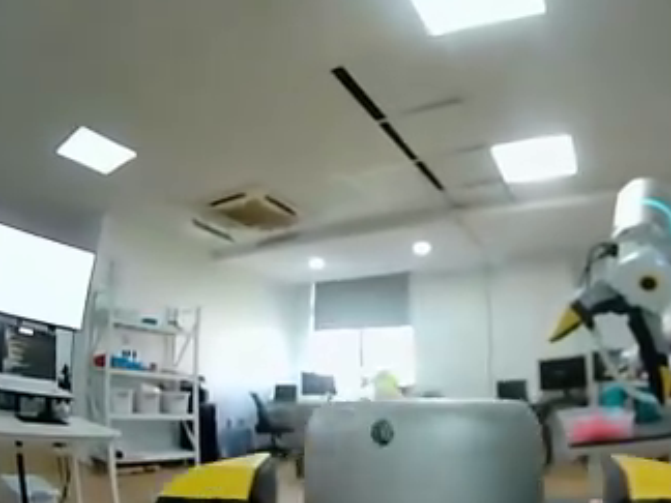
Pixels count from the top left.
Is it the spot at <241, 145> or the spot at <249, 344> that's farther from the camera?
spot at <249, 344>
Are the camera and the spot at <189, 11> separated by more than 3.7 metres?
no
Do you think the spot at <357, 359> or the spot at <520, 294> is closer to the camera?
spot at <520, 294>
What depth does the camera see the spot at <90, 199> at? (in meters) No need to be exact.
4.2
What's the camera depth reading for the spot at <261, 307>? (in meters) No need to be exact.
6.1
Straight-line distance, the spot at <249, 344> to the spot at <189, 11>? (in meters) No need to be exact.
4.6
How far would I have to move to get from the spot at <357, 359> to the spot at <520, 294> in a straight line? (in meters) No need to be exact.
2.3
